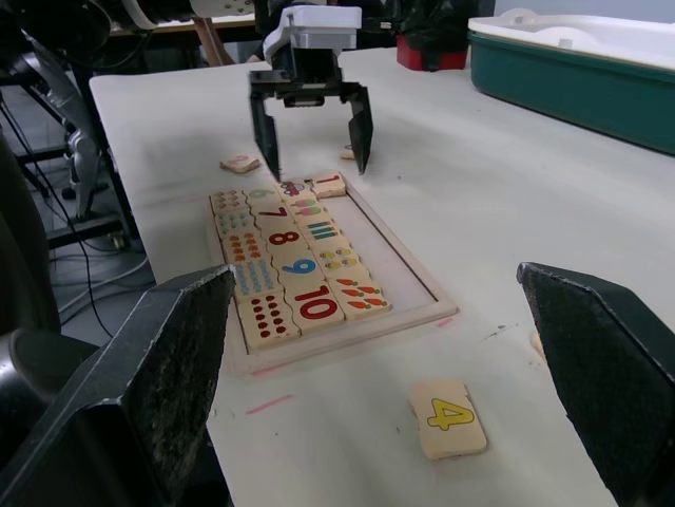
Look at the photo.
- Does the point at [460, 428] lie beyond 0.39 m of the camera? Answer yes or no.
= no
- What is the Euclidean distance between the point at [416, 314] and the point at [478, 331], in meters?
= 0.04
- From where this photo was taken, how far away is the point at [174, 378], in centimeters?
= 7
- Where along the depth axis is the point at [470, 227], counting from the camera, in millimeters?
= 315
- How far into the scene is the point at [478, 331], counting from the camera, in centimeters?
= 23
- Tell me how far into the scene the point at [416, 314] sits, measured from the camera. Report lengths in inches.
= 9
